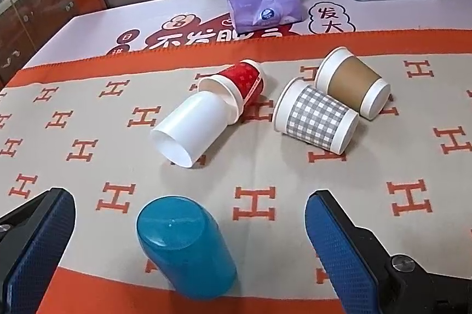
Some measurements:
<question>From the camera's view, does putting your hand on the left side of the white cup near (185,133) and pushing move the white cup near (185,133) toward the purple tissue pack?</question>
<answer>yes</answer>
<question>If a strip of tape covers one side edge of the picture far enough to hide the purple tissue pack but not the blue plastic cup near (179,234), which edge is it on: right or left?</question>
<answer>right</answer>
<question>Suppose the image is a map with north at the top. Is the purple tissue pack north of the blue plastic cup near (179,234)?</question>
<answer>yes</answer>
